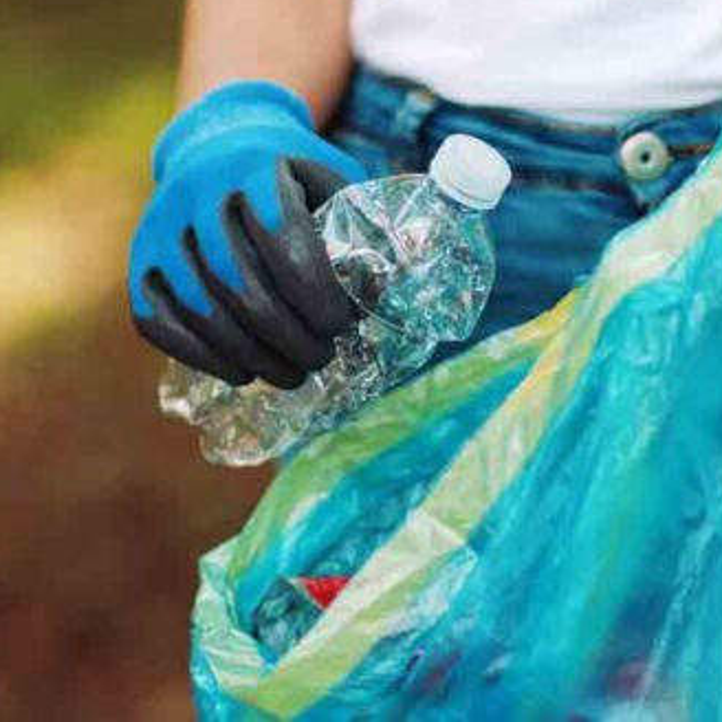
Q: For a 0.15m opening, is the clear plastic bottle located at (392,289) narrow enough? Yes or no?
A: yes
